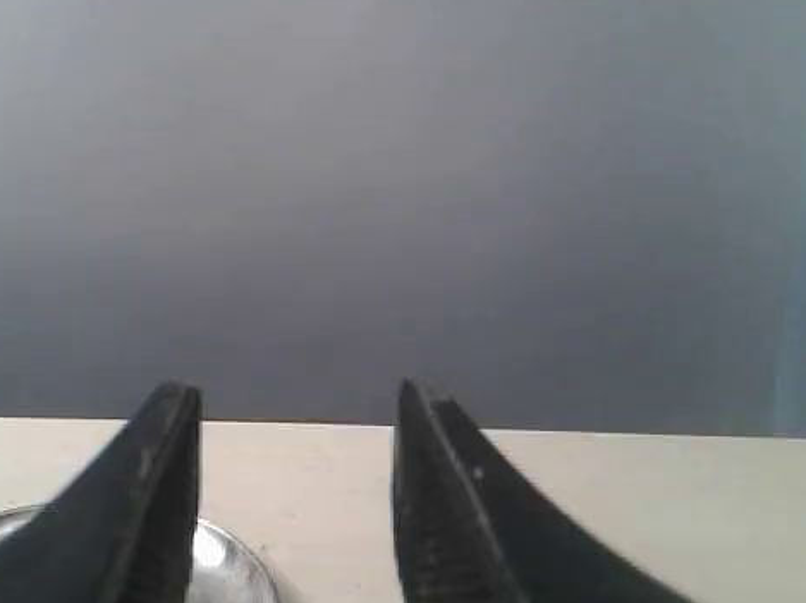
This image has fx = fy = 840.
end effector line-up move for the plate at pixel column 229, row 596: 3.8 centimeters to the left and 29.7 centimeters down
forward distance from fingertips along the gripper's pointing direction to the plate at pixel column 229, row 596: 27.5 centimeters
